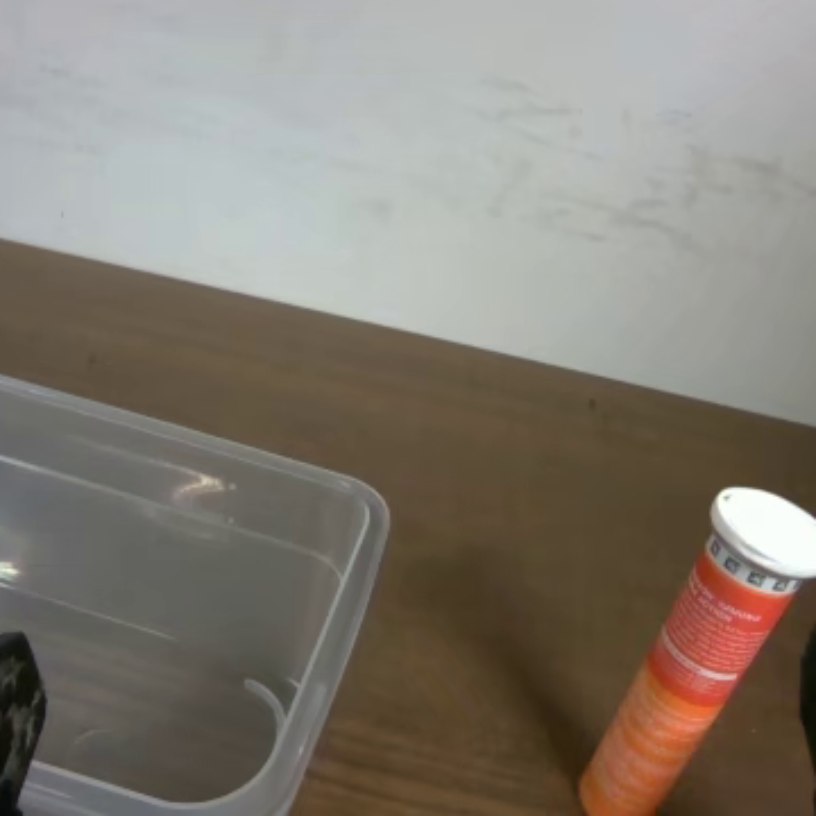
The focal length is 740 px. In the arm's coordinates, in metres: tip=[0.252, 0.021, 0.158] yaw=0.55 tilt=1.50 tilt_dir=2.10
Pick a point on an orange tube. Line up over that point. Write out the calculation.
Orange tube: at (708, 660)
Spot straight below the gripper: below the picture
Gap right in the picture ≈ 0.112 m
Gap up in the picture ≈ 0.092 m
Picture right, in the arm's axes = (cos(yaw), sin(yaw)) = (cos(0.55), sin(0.55)) = (0.853, 0.523)
Picture up, in the arm's axes = (-sin(yaw), cos(yaw)) = (-0.523, 0.853)
Move = gap right · picture right + gap up · picture up = 0.112 · (0.853, 0.523) + 0.092 · (-0.523, 0.853) = (0.047, 0.137) m
Goal = tip + move = (0.252, 0.021) + (0.047, 0.137) = (0.299, 0.158) m
Distance to move = √(0.047² + 0.137²) = 0.145 m
Lined up before moving (within 0.02 m)? 0.145 ≥ 0.02, so no
